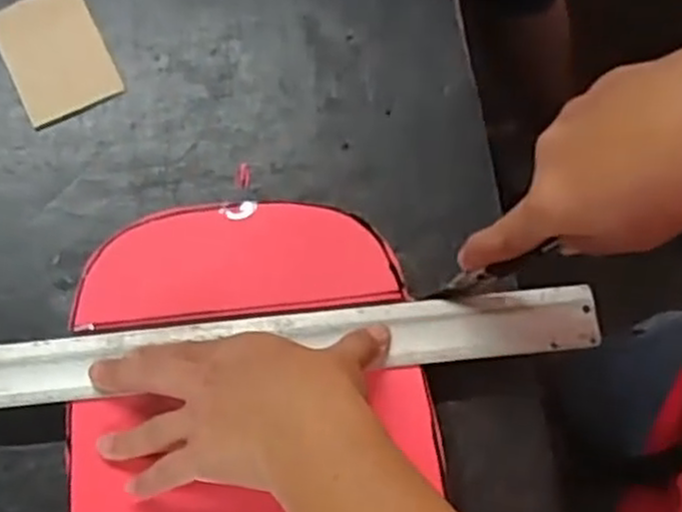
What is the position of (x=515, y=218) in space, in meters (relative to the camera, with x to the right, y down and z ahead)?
(0.087, -0.017, 0.402)

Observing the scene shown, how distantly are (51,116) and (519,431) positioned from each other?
0.374 meters

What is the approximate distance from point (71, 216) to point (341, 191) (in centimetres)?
18.1

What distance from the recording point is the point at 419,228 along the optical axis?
52.0cm

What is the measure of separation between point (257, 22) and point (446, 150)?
0.532 ft

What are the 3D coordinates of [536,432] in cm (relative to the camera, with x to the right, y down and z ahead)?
(12.3, 11.2, 48.3)

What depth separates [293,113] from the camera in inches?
21.56

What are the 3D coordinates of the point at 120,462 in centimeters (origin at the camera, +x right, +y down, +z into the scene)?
(-13.0, 12.1, 43.1)

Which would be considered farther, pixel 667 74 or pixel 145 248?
pixel 145 248

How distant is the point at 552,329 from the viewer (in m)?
0.474

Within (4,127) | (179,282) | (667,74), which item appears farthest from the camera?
(4,127)

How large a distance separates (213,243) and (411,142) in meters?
0.157

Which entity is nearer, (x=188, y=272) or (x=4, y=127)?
(x=188, y=272)

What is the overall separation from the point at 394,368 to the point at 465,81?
22.4 cm

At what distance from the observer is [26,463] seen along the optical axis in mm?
453

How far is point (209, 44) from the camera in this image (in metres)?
0.563

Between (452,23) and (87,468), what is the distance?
399 mm

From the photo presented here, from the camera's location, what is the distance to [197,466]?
37.6 centimetres

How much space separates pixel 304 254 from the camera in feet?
1.591

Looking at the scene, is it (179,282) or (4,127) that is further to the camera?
(4,127)

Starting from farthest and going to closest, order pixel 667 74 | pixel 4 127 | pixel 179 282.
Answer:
pixel 4 127 → pixel 179 282 → pixel 667 74

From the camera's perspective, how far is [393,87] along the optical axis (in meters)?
0.560

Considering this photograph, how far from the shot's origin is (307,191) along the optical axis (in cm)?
52.8
